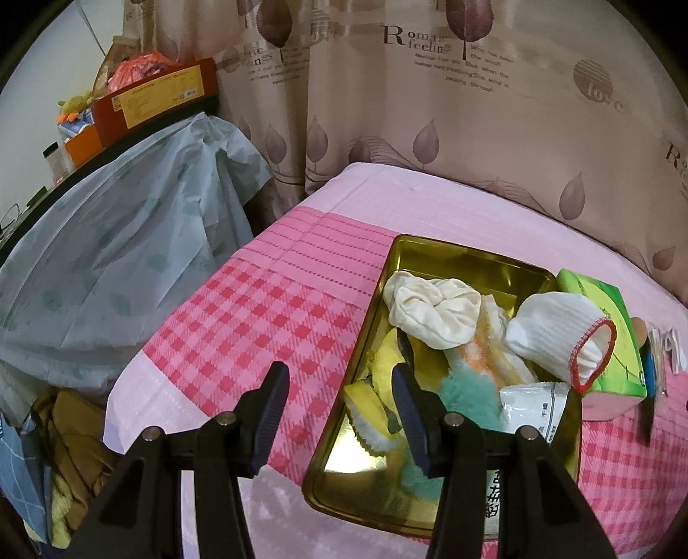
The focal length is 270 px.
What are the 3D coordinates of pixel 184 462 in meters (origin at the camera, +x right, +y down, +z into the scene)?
(-0.049, 0.053, 0.061)

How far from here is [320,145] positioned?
439mm

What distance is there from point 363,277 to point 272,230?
0.153 meters

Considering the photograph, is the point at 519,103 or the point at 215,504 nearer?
the point at 215,504

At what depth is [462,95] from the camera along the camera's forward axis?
0.301 m

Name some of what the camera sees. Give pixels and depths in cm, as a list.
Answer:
- curtain [430, 108]: 35.3 cm
- gold metal tray [456, 252]: 23.7 cm
- covered shelf [121, 224]: 45.4 cm
- white packet [533, 409]: 11.9 cm
- red cuff [559, 331]: 12.7 cm
- yellow sponge [370, 409]: 14.0 cm

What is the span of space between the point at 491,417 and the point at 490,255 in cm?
16.2

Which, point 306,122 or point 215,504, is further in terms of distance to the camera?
point 306,122

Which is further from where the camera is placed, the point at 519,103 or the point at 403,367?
the point at 519,103

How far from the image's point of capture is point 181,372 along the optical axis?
8.28 inches

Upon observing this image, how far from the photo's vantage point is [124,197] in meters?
0.431

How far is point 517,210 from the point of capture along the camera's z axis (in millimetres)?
364

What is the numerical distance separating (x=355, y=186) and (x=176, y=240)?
47.3cm

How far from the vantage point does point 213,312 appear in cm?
25.6

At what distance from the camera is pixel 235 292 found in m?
0.273

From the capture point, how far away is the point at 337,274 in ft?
0.930

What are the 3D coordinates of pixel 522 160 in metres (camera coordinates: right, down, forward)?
(0.306, -0.226, 0.319)

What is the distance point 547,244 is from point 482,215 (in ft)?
0.383
